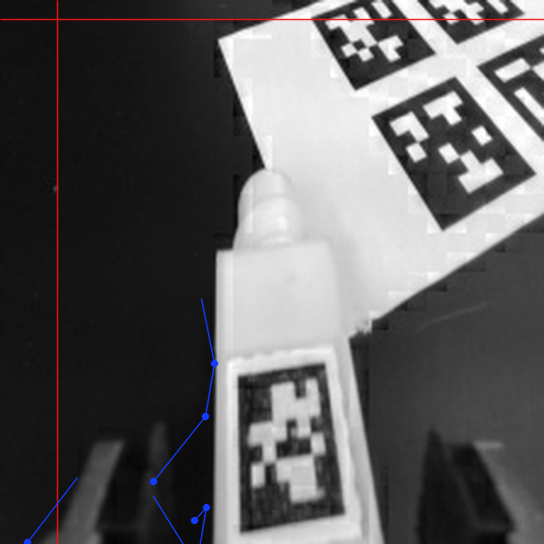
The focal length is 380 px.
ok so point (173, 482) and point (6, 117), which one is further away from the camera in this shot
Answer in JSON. {"result": "point (6, 117)"}
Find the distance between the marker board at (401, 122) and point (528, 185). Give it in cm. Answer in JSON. {"result_cm": 5.1}
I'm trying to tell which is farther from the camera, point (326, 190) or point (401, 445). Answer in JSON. {"result": "point (326, 190)"}
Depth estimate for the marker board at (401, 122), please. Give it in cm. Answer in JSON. {"result_cm": 17.0}
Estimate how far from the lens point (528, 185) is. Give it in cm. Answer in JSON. {"result_cm": 15.0}
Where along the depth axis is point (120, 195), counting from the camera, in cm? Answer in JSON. {"result_cm": 15.5}
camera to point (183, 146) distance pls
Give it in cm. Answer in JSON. {"result_cm": 16.7}
